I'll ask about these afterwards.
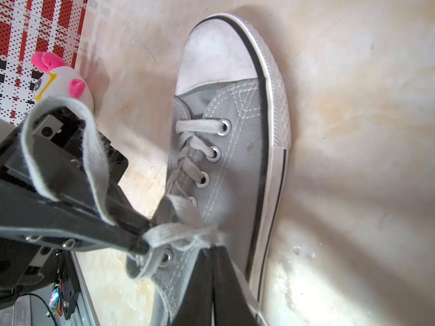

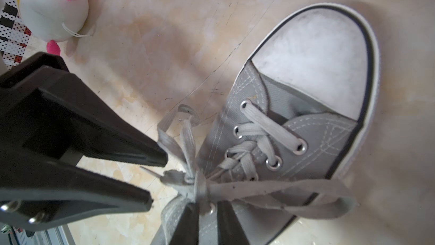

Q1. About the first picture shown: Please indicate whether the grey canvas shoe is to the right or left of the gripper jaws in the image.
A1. right

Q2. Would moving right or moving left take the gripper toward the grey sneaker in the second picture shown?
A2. right

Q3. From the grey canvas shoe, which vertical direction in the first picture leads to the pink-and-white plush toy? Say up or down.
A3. up

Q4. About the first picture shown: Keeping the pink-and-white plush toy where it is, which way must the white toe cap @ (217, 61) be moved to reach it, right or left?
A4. left

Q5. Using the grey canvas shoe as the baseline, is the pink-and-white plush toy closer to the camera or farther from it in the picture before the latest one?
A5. farther

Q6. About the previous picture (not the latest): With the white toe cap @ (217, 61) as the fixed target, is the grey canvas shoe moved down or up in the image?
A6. up

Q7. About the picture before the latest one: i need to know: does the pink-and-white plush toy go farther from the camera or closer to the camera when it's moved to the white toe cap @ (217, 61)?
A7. closer

